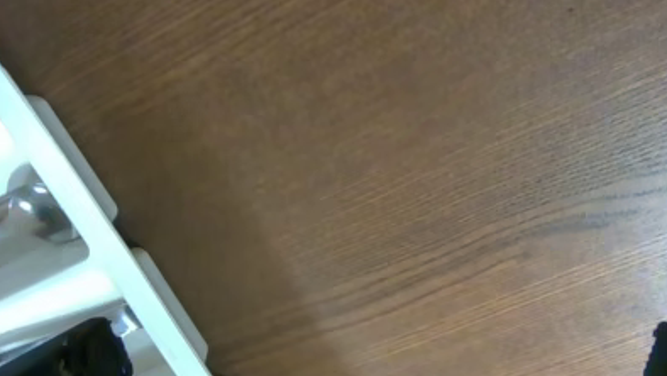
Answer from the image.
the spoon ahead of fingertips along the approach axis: 22.4 cm.
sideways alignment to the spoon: 22.9 cm left.
